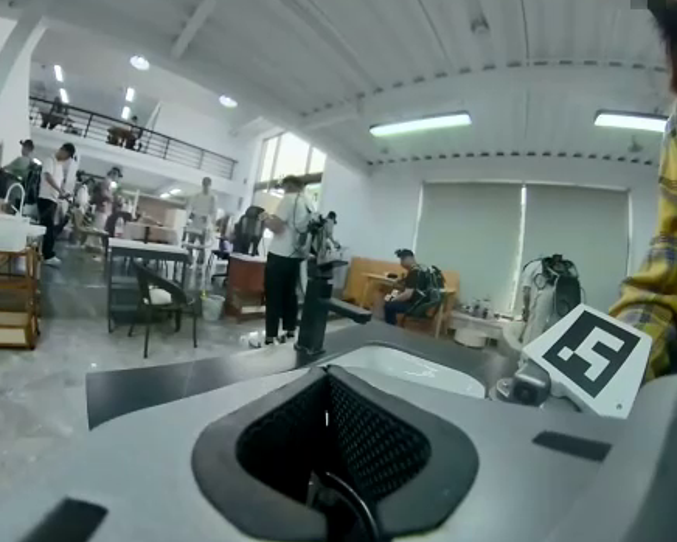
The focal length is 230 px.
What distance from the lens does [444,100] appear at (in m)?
2.137

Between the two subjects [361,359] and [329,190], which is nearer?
[361,359]

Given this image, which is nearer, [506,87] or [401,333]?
[401,333]

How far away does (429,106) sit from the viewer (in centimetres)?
232.2

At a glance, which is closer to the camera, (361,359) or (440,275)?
(361,359)

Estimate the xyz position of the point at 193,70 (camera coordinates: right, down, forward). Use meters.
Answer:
(-1.529, -2.134, 1.731)

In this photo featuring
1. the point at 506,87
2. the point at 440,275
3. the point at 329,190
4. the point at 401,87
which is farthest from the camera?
the point at 329,190

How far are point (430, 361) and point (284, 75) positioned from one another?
3045mm

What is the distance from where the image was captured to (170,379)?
0.910ft

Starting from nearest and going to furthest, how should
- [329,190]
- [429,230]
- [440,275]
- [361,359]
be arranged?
[361,359] → [440,275] → [429,230] → [329,190]

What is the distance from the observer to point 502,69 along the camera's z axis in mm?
1498

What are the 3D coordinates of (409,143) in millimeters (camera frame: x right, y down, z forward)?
(1176, -2050, 3450)

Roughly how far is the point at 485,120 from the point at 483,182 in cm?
131.4

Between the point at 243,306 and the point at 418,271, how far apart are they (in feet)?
7.134

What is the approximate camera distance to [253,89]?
7.612 ft

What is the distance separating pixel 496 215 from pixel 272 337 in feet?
12.253

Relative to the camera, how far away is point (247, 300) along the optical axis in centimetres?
276.6

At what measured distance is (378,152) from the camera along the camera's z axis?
157.65 inches

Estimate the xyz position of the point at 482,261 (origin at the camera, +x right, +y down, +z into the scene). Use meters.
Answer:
(2.331, -0.124, 3.539)

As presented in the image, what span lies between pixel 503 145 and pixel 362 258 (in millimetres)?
3100

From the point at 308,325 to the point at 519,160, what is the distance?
13.987ft

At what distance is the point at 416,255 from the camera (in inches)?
165.62

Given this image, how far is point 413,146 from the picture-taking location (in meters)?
3.518
